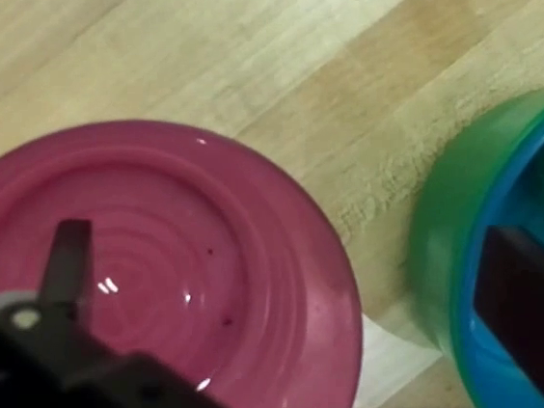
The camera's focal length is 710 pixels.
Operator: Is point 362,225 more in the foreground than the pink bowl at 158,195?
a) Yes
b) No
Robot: b
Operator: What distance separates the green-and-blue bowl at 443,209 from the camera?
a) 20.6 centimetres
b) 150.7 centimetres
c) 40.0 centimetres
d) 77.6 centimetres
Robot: a
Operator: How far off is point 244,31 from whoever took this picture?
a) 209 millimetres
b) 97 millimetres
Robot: a
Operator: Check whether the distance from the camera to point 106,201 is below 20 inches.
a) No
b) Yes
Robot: b
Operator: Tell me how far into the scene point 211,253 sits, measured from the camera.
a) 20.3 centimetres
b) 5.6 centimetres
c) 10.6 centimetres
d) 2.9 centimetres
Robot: a
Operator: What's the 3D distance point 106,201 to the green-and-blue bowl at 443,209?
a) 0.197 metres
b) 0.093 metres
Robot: b
